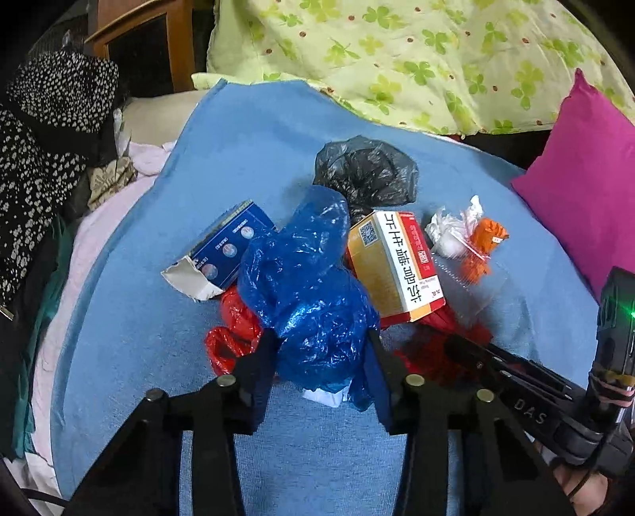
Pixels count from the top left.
The black bag near (367, 170) and the blue blanket near (206, 166) differ in depth, and the closer of them is the black bag.
Measured from the camera, the crumpled blue bag near (305, 278) is 126 millimetres away.
From where the picture was taken, the red-and-yellow box near (395, 264) is about 158 millimetres away.
Out of the orange wrapper near (486, 242) and pixel (315, 331), closest to the camera is pixel (315, 331).
The torn blue box near (222, 248) has a depth from the camera of 174 millimetres.
Looking at pixel (376, 286) and pixel (350, 362), the one further back is pixel (376, 286).
